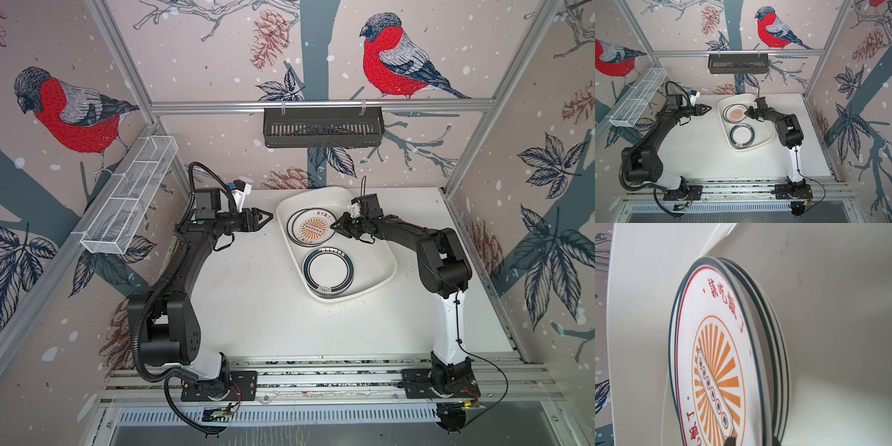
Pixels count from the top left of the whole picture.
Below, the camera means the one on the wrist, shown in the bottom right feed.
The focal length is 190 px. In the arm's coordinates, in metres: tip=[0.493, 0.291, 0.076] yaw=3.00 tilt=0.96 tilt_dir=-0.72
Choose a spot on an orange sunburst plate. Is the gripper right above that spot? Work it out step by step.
Orange sunburst plate: at (716, 376)
Where the gripper would land: (778, 431)
Gap right in the picture ≈ -0.064 m
Gap up in the picture ≈ 0.020 m
Picture right, in the arm's axes = (cos(yaw), sin(yaw)) = (cos(3.00), sin(3.00)) = (-0.990, 0.141)
Picture up, in the arm's axes = (-sin(yaw), cos(yaw)) = (-0.141, -0.990)
Move = gap right · picture right + gap up · picture up = -0.064 · (-0.990, 0.141) + 0.020 · (-0.141, -0.990) = (0.061, -0.029) m
Target = tip + move = (0.493, 0.291) + (0.061, -0.029) = (0.554, 0.262) m
Length of the move = √(0.061² + (-0.029)²) = 0.068 m
Lined up (within 0.02 m)? 0.068 ≥ 0.02, so no
